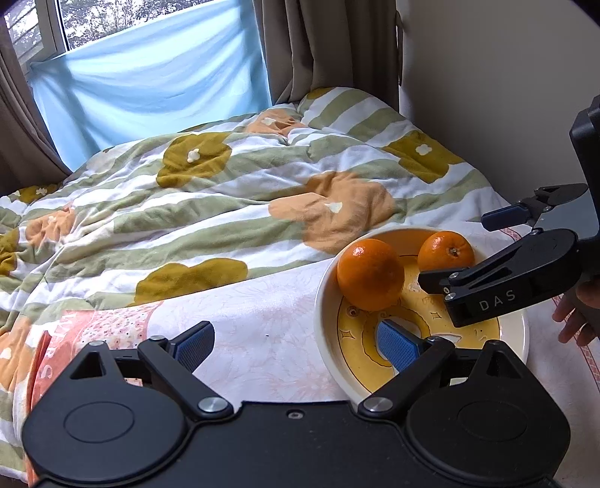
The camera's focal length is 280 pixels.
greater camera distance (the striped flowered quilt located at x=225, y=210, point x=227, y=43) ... point x=227, y=43
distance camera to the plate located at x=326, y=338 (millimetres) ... 211
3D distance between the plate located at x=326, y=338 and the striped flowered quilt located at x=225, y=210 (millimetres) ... 519
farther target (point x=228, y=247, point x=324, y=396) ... point x=228, y=247
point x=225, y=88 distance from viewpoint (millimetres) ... 1134
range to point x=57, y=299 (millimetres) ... 551
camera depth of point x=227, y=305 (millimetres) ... 278
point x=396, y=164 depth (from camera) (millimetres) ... 668
